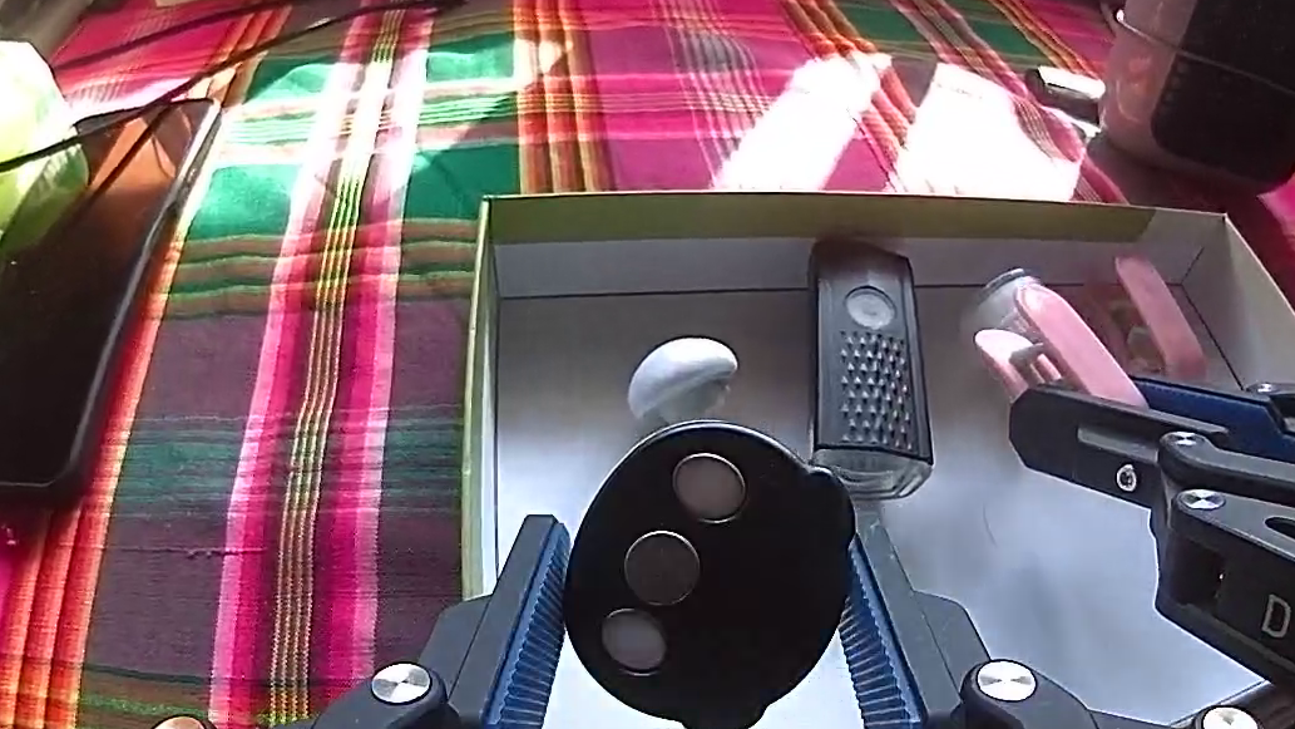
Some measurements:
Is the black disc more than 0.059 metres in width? No.
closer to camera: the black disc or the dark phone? It's the black disc.
